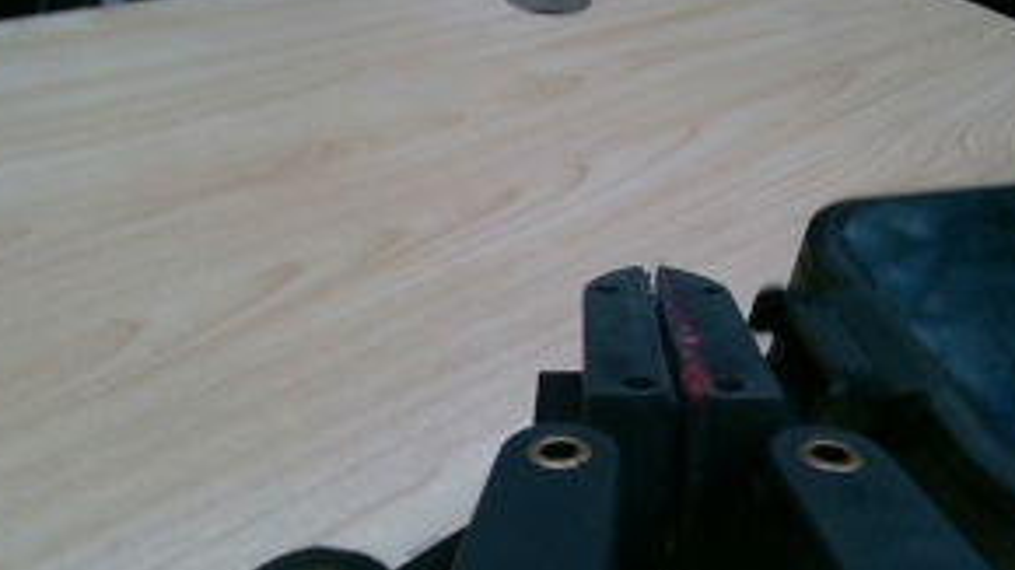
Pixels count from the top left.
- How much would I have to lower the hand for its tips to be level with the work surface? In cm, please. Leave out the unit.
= 8.6
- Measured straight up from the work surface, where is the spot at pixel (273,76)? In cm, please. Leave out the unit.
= 0.0
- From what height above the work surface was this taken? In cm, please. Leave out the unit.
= 16.7
